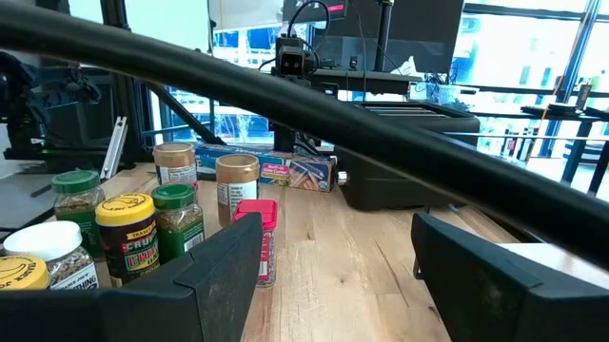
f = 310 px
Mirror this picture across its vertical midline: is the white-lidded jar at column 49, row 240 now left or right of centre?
Right.

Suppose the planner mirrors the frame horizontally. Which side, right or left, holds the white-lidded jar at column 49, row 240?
Right.

